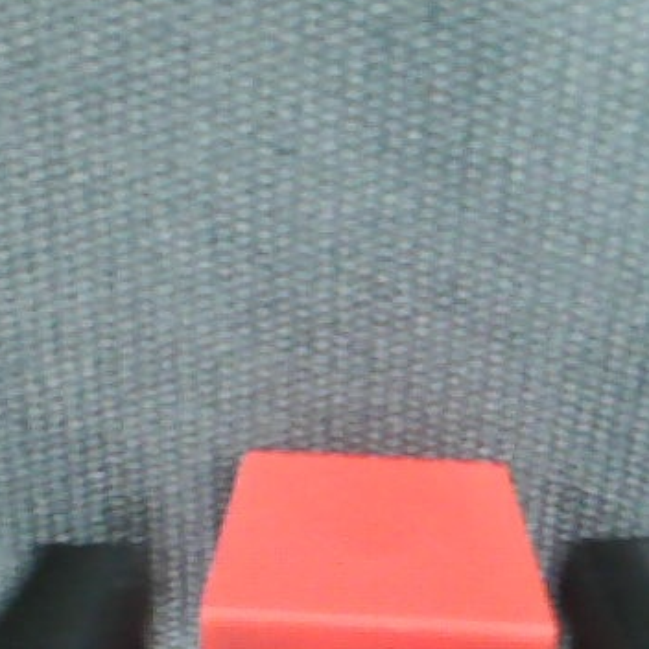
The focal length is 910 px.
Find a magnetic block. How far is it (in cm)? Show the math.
Location: (378, 625)
Edge pixels: (201, 639), (555, 639)
Span in pixels = 555 − 201 = 354 px
Real span ≈ 3.2 cm
Depth = focal length × real span ÷ span in pixels = 910 × 3.2 ÷ 354 = 8.2 cm
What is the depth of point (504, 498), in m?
0.102
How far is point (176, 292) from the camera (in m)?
0.100
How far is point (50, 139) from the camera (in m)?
0.094
